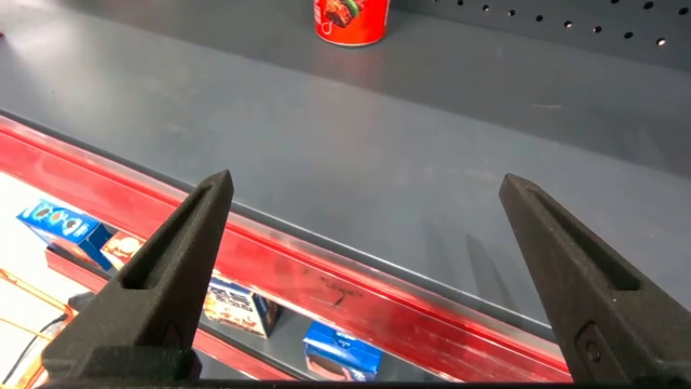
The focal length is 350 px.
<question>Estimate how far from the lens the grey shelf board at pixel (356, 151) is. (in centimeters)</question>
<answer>21.5 cm</answer>
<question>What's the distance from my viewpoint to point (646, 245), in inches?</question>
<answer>6.9 in</answer>
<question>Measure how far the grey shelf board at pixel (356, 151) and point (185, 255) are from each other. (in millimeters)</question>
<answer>144 mm</answer>
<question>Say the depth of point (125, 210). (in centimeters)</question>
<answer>21.6 cm</answer>
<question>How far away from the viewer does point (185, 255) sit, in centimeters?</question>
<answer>8.6 cm</answer>
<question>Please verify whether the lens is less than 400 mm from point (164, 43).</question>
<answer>yes</answer>
